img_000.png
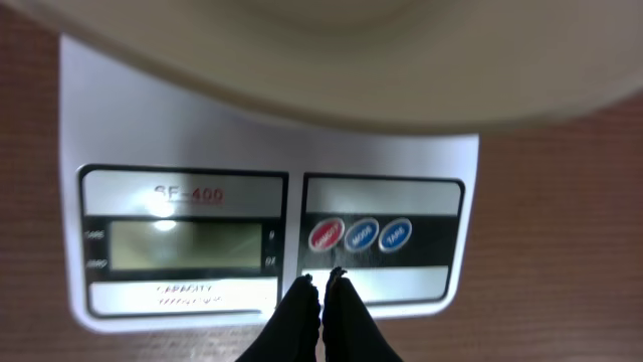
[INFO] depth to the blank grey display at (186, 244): 12 centimeters
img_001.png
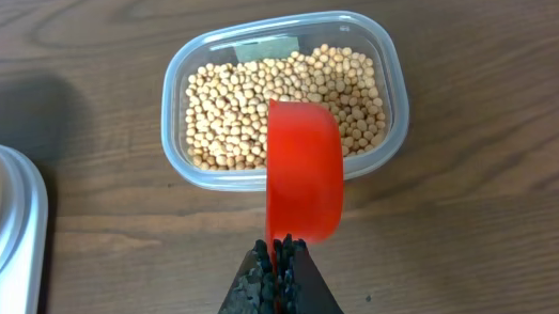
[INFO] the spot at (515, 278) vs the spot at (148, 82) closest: The spot at (515, 278)
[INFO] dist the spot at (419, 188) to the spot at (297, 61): 13 centimeters
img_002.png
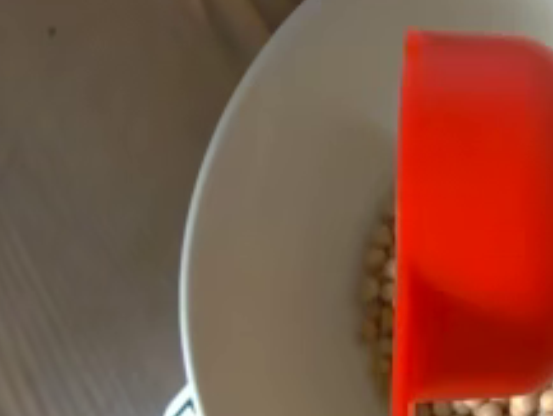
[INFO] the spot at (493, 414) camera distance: 21 centimeters
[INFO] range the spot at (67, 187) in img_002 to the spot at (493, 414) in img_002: 23 centimeters
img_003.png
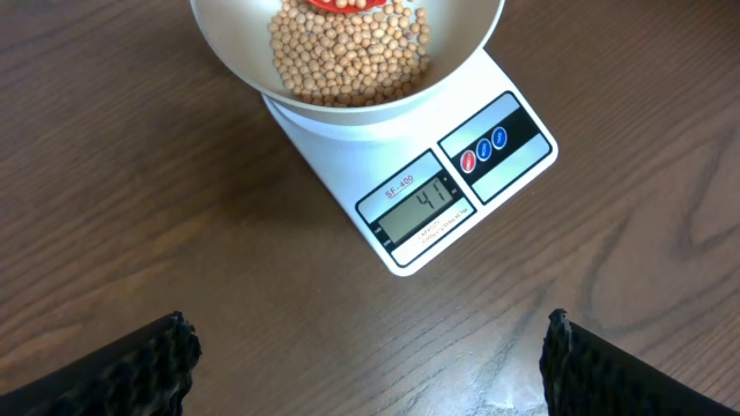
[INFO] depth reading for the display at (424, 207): 26 centimeters
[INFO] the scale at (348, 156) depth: 26 centimeters
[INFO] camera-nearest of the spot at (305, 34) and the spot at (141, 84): The spot at (305, 34)
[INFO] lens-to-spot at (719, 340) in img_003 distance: 26 centimeters
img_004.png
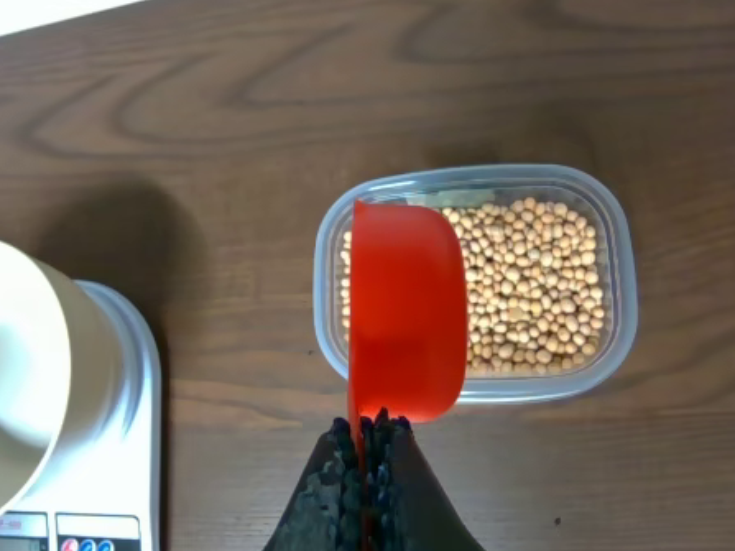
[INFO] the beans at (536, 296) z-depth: 29 centimeters
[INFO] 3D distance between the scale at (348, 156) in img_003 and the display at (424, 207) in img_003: 6 centimeters
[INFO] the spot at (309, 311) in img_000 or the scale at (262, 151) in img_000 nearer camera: The spot at (309, 311) in img_000
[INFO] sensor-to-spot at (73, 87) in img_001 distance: 34 centimeters
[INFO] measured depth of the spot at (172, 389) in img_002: 33 centimeters
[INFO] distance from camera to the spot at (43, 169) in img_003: 27 centimeters
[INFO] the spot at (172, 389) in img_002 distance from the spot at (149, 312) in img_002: 3 centimeters
